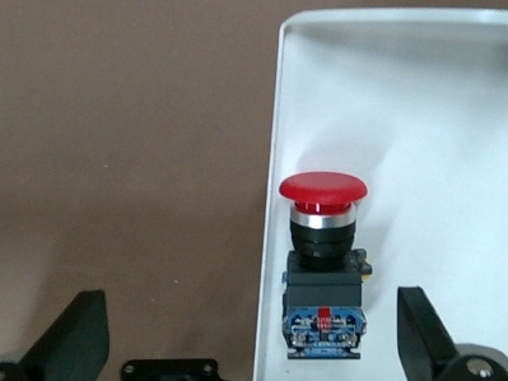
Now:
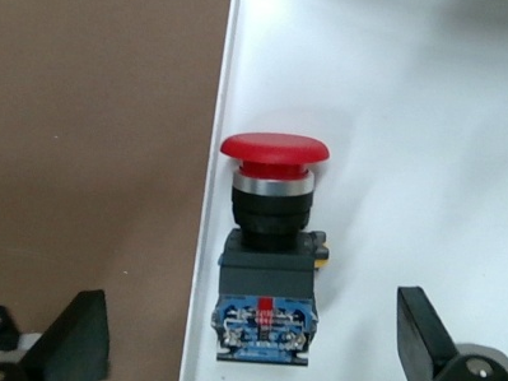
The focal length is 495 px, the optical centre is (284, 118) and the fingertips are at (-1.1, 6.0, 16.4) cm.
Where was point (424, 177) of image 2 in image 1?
[443, 199]
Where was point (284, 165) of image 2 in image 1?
[333, 204]
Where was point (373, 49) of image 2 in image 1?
[397, 98]
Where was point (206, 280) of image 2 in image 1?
[270, 292]
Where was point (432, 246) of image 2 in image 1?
[453, 254]
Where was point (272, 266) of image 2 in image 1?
[327, 283]
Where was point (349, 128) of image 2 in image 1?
[381, 164]
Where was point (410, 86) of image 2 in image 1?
[428, 123]
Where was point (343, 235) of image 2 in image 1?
[379, 250]
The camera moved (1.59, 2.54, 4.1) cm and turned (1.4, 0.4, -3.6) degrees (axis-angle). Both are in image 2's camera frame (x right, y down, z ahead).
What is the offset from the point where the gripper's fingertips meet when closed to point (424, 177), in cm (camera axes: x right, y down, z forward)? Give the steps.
In image 1: (443, 199)
Lens distortion: small
Corrected for the turn = (443, 199) rotated by (-1.4, -0.4, 3.6) degrees = (434, 221)
Disparity in y = 221 − 177 = 44 px
Pixels from centre = 221 − 118 = 103 px
Depth = (focal length × move down − pixels from centre × move ahead) / disparity = (495 × 2.54 − 103 × 4.1) / 44 = (1257.3 − 422.3) / 44 = 835 / 44 = 19.0 cm
Right of the camera = (x − centre x) × depth / focal length = (424 − 284) × 19.0 / 495 = 5.4 cm
Down from the camera = (y − centre y) × depth / focal length = (177 − 118) × 19.0 / 495 = 2.3 cm
Offset = (right, down, depth) − fingertips = (5.4, 2.3, 19.0) − (-1.1, 6.0, 16.4) = (6.5, -3.7, 2.6) cm
Between the fingers? no
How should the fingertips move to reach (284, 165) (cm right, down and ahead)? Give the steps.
In image 1: (333, 204)
Lens distortion: small
Corrected for the turn = (333, 204) rotated by (-1.4, -0.4, 3.6) degrees = (324, 219)
Disparity in y = 219 − 165 = 54 px
Pixels from centre = 219 − 118 = 101 px
Depth = (focal length × move down − pixels from centre × move ahead) / disparity = (495 × 2.54 − 101 × 4.1) / 54 = (1257.3 − 414.1) / 54 = 843.2 / 54 = 15.6 cm
Right of the camera = (x − centre x) × depth / focal length = (284 − 284) × 15.6 / 495 = 0.0 cm
Down from the camera = (y − centre y) × depth / focal length = (165 − 118) × 15.6 / 495 = 1.5 cm
Offset = (right, down, depth) − fingertips = (0.0, 1.5, 15.6) − (-1.1, 6.0, 16.4) = (1.1, -4.5, -0.8) cm
Between the fingers? no
